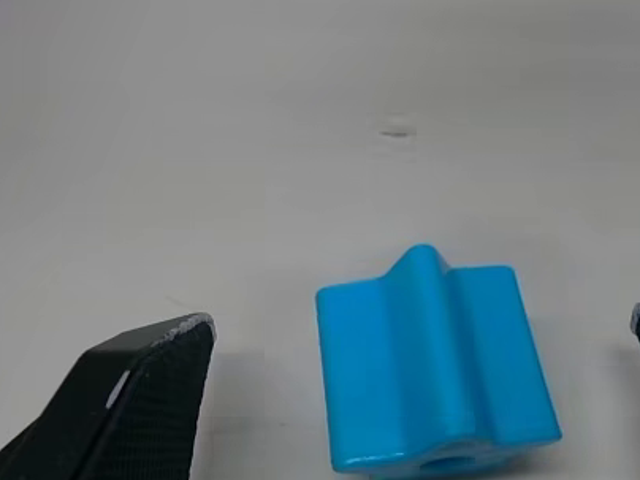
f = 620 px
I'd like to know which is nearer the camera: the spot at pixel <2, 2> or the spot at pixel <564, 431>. The spot at pixel <564, 431>.
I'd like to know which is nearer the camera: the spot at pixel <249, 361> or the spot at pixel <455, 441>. The spot at pixel <455, 441>.
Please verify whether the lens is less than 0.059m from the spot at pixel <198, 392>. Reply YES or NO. NO.
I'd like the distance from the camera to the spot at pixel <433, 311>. 0.088m.
